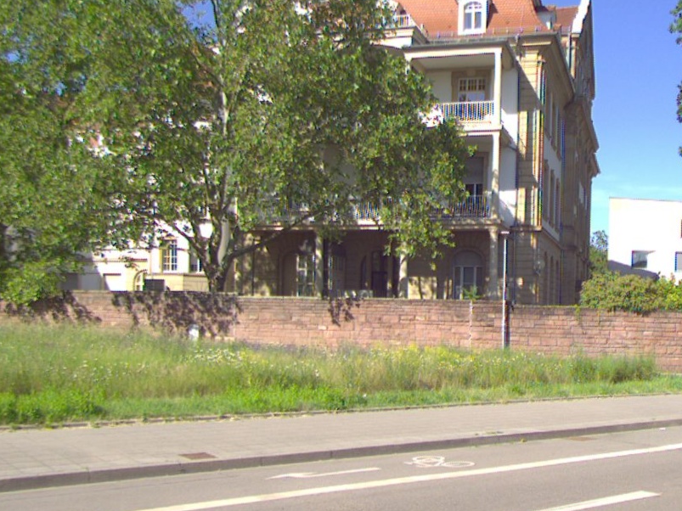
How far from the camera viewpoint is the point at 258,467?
9.51 metres

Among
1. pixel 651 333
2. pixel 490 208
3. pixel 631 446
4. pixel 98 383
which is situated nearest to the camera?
pixel 631 446

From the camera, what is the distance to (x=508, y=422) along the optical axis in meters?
13.2

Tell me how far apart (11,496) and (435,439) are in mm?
5616

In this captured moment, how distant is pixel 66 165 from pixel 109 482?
2214 centimetres

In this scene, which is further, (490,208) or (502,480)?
(490,208)

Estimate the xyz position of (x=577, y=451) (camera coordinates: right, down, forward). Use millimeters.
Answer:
(3194, 2539, 10969)

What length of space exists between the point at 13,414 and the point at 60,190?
18613 mm

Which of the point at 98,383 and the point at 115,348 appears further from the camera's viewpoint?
the point at 115,348

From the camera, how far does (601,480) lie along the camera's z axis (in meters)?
8.55

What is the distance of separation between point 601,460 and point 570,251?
4341 centimetres

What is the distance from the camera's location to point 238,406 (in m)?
13.3

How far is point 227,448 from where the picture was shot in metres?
10.2

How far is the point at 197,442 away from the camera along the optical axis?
10.5 metres

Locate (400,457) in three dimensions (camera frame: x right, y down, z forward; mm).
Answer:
(762, 2458, 10488)

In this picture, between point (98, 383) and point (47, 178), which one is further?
point (47, 178)

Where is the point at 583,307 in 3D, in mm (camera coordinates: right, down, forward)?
(8597, 1771, 29225)

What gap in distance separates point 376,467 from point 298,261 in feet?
112

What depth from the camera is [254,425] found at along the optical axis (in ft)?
39.4

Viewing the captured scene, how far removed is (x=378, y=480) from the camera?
8.76 metres

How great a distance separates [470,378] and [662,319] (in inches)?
545

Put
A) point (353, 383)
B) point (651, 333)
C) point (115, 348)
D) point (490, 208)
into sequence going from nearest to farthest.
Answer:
point (353, 383), point (115, 348), point (651, 333), point (490, 208)

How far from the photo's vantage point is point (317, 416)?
1325 centimetres
